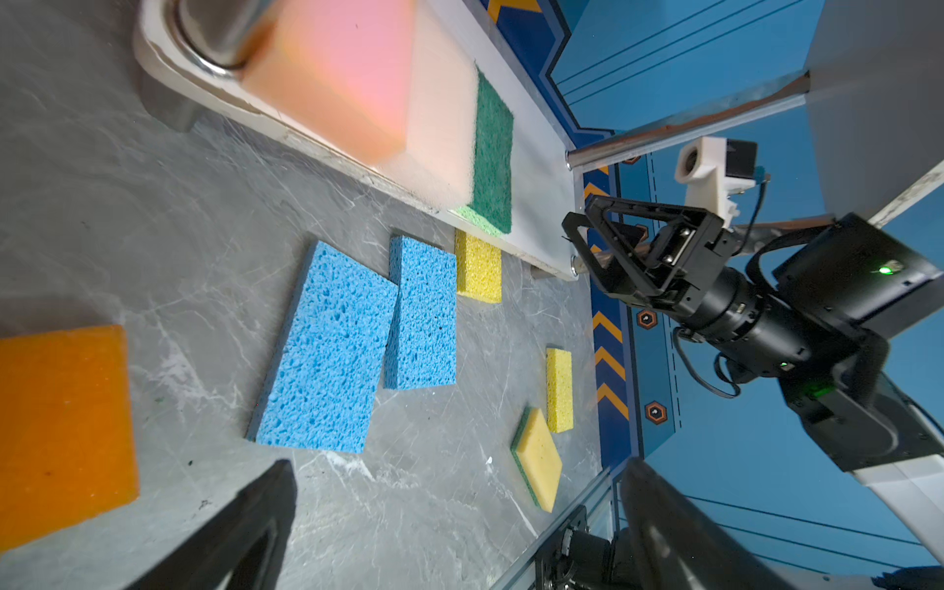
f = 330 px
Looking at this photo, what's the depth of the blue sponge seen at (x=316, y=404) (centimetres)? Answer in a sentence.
The blue sponge seen at (x=316, y=404) sits 20.9 centimetres from the camera.
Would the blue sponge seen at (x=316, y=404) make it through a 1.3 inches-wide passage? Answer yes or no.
no
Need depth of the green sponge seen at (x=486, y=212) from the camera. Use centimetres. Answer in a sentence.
Along the camera's viewing axis, the green sponge seen at (x=486, y=212) is 26.5 centimetres out.
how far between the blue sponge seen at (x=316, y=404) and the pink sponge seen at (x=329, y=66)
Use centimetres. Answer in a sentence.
The blue sponge seen at (x=316, y=404) and the pink sponge seen at (x=329, y=66) are 17.5 centimetres apart.
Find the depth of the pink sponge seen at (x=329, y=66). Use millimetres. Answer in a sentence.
From where the picture was taken, the pink sponge seen at (x=329, y=66) is about 144 millimetres away.
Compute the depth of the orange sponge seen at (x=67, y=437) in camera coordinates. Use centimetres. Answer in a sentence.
The distance between the lens and the orange sponge seen at (x=67, y=437) is 12.5 centimetres.
